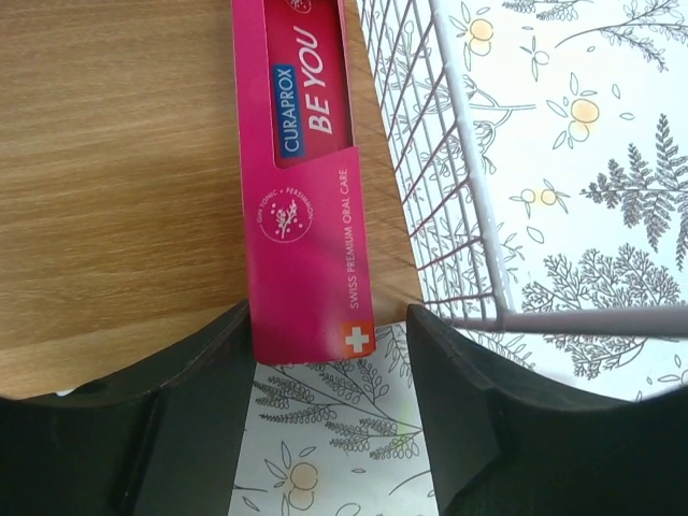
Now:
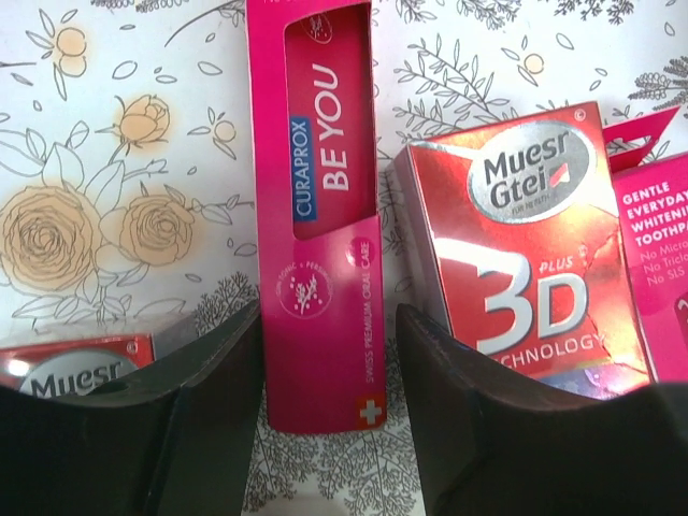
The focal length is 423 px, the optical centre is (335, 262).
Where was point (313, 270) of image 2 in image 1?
moved
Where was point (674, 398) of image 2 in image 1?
on the gripper
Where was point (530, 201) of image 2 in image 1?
out of view
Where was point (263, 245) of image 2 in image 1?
moved
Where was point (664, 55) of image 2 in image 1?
out of view
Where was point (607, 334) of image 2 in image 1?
out of view
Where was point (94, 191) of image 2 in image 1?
out of view
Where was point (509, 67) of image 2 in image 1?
out of view
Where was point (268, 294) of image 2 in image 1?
moved
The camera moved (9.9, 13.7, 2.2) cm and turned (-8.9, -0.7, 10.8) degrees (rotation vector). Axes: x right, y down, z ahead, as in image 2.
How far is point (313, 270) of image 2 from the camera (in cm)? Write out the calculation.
In image 1: it moved, so can't triangulate
Depth ≈ 12.5 cm
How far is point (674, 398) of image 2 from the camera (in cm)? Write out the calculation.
In image 1: it moves with the camera, so can't triangulate
Depth ≈ 3.2 cm
